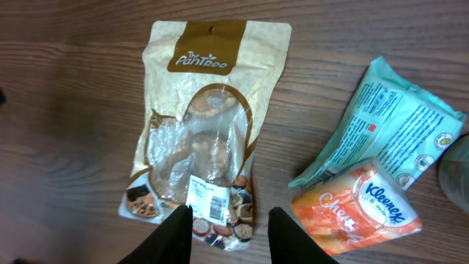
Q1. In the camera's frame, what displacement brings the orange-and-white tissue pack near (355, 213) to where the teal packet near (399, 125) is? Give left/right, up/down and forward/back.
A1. right: 3.6 centimetres / up: 6.2 centimetres / forward: 0.6 centimetres

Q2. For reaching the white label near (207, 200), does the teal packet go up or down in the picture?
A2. down

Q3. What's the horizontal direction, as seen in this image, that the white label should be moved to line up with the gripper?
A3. right

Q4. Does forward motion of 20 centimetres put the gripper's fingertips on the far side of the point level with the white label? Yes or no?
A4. yes

